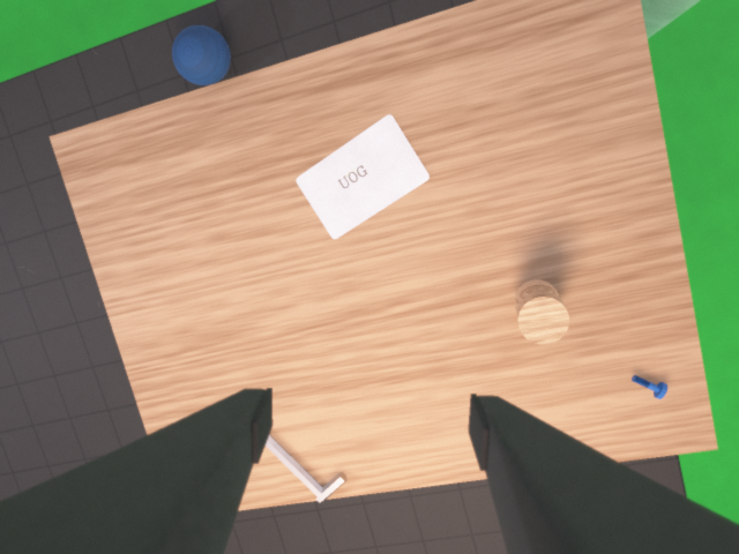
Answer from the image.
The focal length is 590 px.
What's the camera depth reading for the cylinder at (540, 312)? 371 millimeters.
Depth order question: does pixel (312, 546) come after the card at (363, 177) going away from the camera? Yep.
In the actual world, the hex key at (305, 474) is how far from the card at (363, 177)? 245 millimeters.
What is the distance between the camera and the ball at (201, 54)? 395 millimeters.
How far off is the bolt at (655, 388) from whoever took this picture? 410 millimeters.
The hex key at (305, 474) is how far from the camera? 480 millimeters.
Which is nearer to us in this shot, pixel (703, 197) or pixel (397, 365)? Pixel (397, 365).
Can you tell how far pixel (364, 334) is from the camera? 453 millimeters.
